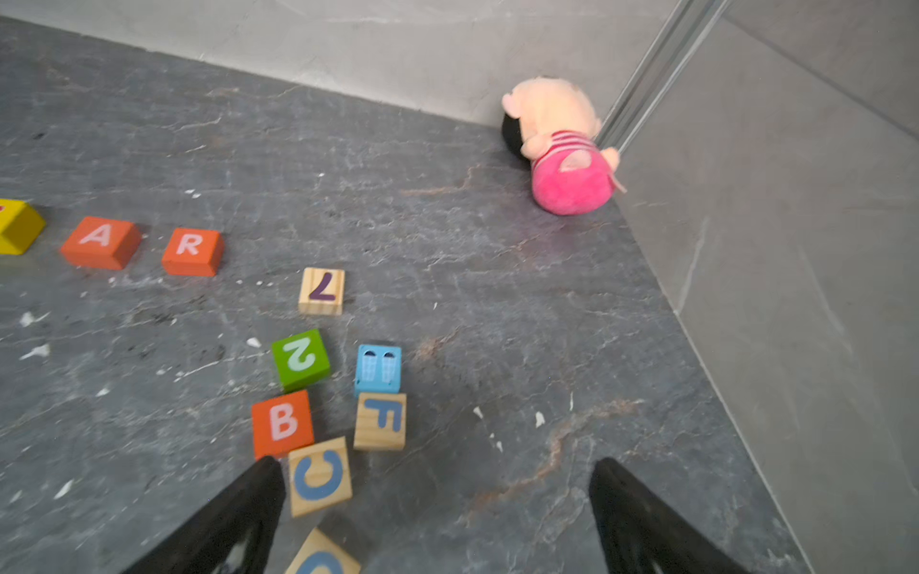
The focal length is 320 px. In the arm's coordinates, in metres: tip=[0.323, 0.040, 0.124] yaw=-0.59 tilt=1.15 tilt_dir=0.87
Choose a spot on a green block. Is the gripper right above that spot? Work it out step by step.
Green block: pixel (301, 359)
Spot straight below the gripper: (395, 514)
Offset right in the picture ≈ -0.068 m
Offset up in the picture ≈ 0.073 m
Picture right, in the arm's axes = (cos(yaw), sin(yaw)) = (cos(-0.59), sin(-0.59)) = (0.831, -0.556)
Picture up, in the arm's axes = (-sin(yaw), cos(yaw)) = (0.556, 0.831)
Move = offset right * picture right + offset up * picture up = -0.068 * (0.831, -0.556) + 0.073 * (0.556, 0.831) = (-0.016, 0.098) m
New position = tip + move = (0.323, 0.040) + (-0.016, 0.098) = (0.307, 0.138) m
Length of the move = sqrt((-0.016)^2 + 0.098^2) = 0.099 m
Lined up (within 0.02 m)? 0.099 >= 0.02, so no
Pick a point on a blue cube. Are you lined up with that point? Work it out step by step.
Blue cube: pixel (378, 377)
Spot straight below the gripper: (395, 514)
Offset right in the picture ≈ -0.020 m
Offset up in the picture ≈ 0.066 m
Picture right, in the arm's axes = (cos(yaw), sin(yaw)) = (cos(-0.59), sin(-0.59)) = (0.831, -0.556)
Picture up, in the arm's axes = (-sin(yaw), cos(yaw)) = (0.556, 0.831)
Move = offset right * picture right + offset up * picture up = -0.020 * (0.831, -0.556) + 0.066 * (0.556, 0.831) = (0.020, 0.066) m
New position = tip + move = (0.323, 0.040) + (0.020, 0.066) = (0.343, 0.106) m
Length of the move = sqrt(0.020^2 + 0.066^2) = 0.069 m
Lined up (within 0.02 m)? 0.069 >= 0.02, so no
